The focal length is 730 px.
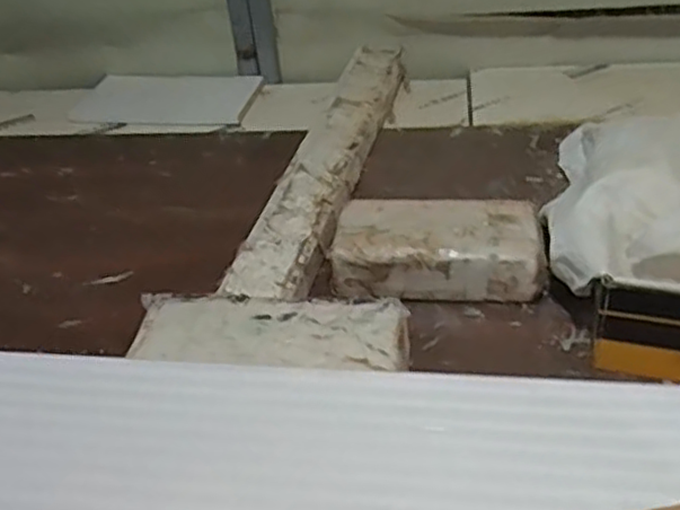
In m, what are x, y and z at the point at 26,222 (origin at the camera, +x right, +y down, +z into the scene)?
(-0.426, -0.044, 0.994)

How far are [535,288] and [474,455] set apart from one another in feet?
0.970

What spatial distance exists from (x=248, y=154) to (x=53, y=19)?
78.0 cm

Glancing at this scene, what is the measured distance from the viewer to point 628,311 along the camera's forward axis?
0.613m

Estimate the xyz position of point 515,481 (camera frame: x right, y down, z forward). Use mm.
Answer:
(109, 141, 454)

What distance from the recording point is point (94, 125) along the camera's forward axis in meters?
1.286

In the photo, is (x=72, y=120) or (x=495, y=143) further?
(x=72, y=120)

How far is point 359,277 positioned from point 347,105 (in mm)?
410

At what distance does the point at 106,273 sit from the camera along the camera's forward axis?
859 mm

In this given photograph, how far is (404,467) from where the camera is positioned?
1.525ft

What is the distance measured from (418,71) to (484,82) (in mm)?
116

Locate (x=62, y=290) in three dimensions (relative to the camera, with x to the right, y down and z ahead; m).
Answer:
(-0.325, 0.042, 0.857)

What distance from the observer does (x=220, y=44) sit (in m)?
1.304

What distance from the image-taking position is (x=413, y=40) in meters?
1.279

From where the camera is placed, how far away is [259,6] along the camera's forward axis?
127.4 centimetres

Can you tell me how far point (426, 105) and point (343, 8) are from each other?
23.4 cm

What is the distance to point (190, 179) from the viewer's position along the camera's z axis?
3.421 feet

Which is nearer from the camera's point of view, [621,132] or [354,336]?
[354,336]

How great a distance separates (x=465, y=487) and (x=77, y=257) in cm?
61.4

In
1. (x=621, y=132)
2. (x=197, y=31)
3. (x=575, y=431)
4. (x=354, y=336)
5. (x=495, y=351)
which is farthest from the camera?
(x=197, y=31)

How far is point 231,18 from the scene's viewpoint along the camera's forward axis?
1273mm

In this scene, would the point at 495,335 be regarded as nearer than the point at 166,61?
Yes

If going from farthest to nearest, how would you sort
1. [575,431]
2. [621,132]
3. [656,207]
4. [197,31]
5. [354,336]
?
[197,31] > [621,132] > [656,207] > [354,336] > [575,431]
